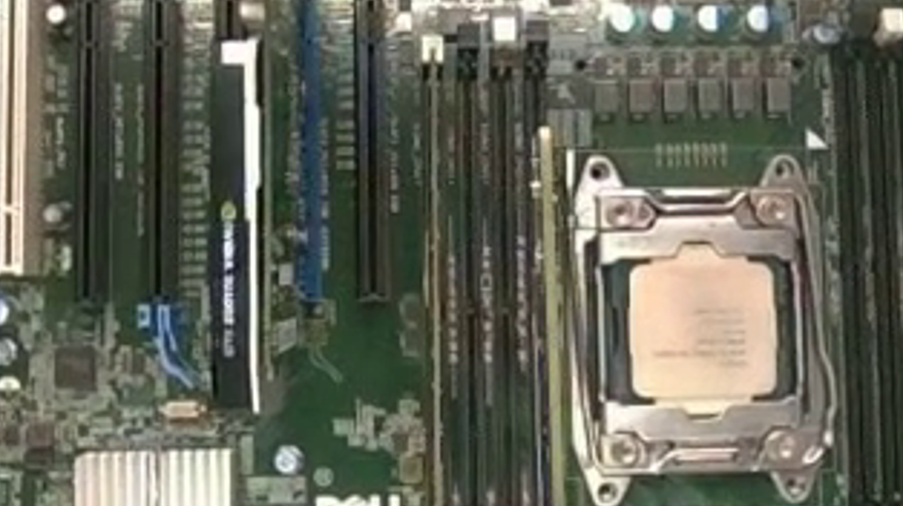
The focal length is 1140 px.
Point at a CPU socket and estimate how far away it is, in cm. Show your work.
Position in the image: (706, 378)
Endpoints: (704, 188), (704, 472)
Apparent size = 472 - 188 = 284 px
True size ~ 8.3 cm
Depth = focal length * true size / apparent size = 1140 * 8.3 / 284 = 33.3 cm
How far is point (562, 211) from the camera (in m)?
0.340
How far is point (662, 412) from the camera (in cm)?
33.2
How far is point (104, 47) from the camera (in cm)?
33.6
